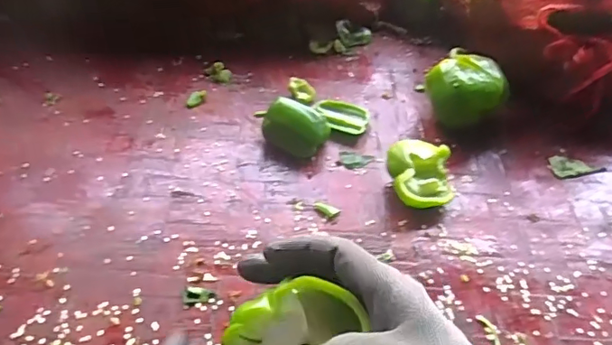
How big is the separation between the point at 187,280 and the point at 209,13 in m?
0.45

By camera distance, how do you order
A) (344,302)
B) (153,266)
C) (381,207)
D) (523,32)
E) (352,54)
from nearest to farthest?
(344,302)
(153,266)
(381,207)
(523,32)
(352,54)

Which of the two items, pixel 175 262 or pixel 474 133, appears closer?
pixel 175 262

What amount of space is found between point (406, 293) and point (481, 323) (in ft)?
0.77

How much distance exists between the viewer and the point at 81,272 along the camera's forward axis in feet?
1.58

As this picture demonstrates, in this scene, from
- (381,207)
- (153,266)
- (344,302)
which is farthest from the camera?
(381,207)

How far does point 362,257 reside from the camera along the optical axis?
0.930ft

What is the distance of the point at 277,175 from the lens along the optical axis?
0.58 m

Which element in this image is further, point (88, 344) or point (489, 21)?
point (489, 21)

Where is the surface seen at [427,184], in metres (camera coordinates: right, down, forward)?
(0.130, 0.013, 0.550)

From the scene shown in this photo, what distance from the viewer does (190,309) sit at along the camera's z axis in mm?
463

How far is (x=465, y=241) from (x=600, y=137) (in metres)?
0.26

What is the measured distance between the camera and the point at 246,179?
0.57 metres

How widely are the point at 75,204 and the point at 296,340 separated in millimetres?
346

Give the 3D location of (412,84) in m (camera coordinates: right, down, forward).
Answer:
(0.145, -0.120, 0.705)

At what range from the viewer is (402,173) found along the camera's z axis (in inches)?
21.29

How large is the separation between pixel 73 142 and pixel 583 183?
591 millimetres

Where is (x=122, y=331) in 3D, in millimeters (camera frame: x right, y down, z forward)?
(-159, 137, 446)

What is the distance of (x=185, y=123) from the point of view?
623 millimetres

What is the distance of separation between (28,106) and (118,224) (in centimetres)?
22.4

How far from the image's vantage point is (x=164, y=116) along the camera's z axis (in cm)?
63.0

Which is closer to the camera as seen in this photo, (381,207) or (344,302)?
(344,302)

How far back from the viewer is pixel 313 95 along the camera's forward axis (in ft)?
2.18
